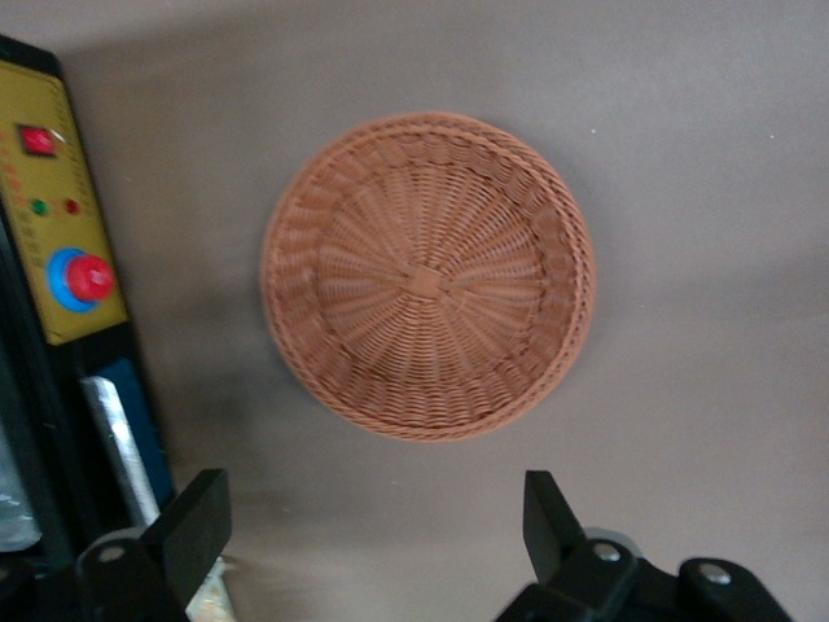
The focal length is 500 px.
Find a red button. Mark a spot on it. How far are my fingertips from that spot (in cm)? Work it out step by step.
Where the fingertips would meet: pixel (380, 478), depth ≈ 16.3 cm
Red button: pixel (82, 277), depth ≈ 44.6 cm
Ahead = object depth - fingertip depth = 44.6 - 16.3 = 28.3 cm
Right of the fingertips ≈ -28.8 cm
Down from the fingertips ≈ -8.8 cm
Total distance = √(ahead² + right² + down²) = √(28.3² + (-28.8)² + (-8.8)²) = 41.3 cm
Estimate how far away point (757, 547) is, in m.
0.54
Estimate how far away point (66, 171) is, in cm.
46.0
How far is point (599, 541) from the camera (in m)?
0.11
